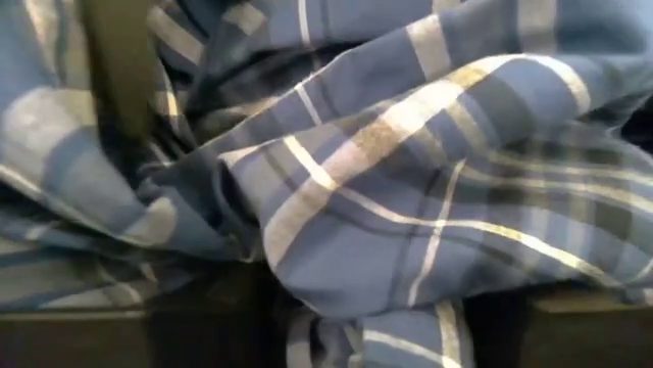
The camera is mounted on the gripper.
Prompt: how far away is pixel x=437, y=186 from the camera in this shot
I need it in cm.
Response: 6.7 cm

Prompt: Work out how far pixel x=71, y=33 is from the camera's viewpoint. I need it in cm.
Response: 7.4 cm

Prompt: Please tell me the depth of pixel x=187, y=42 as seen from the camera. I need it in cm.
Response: 10.0 cm

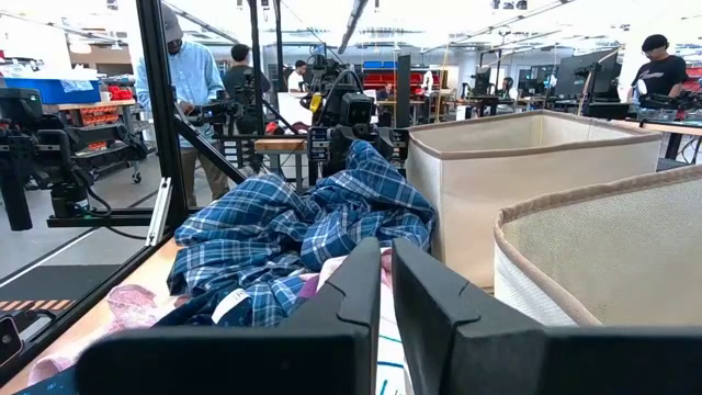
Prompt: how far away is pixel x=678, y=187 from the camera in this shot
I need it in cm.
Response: 25.9 cm

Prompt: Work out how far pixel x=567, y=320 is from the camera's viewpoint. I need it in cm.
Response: 15.5 cm

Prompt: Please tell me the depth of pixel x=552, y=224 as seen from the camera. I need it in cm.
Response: 24.2 cm

